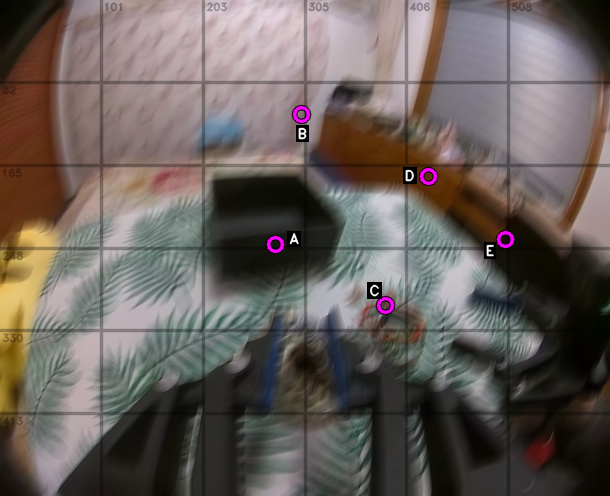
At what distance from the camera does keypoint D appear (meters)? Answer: 1.232 metres
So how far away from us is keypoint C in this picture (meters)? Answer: 0.239 metres
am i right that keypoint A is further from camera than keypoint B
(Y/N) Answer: N
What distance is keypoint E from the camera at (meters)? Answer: 0.648 metres
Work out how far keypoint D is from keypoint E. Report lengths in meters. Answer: 0.730 metres
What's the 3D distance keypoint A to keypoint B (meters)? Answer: 2.149 metres
